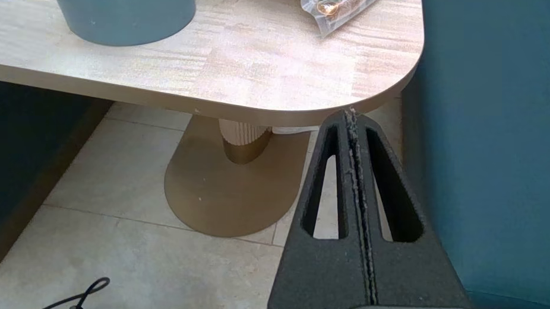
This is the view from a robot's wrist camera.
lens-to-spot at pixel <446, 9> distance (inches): 36
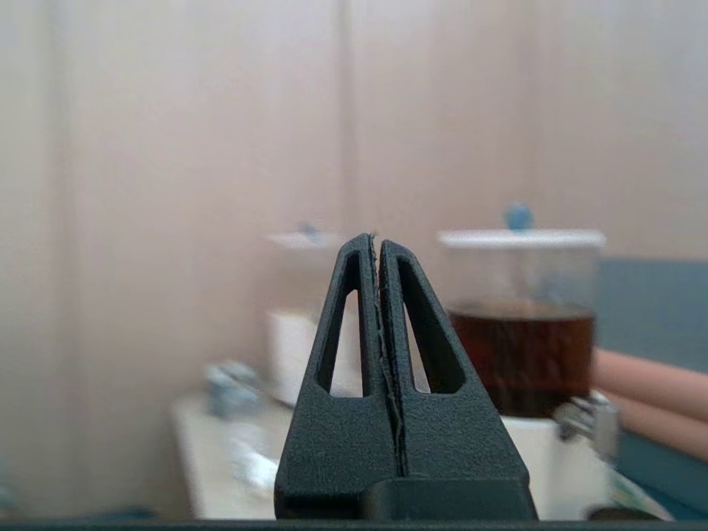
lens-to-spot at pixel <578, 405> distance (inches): 22
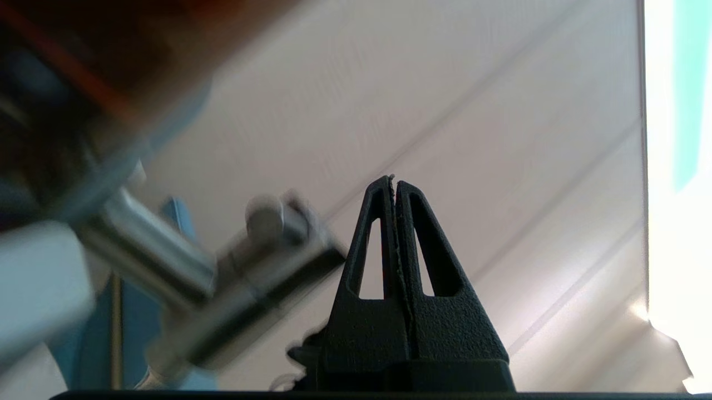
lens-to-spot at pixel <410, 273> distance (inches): 4
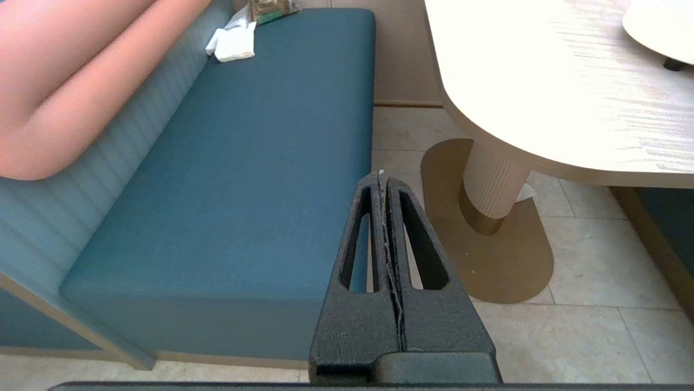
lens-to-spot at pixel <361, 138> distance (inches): 32
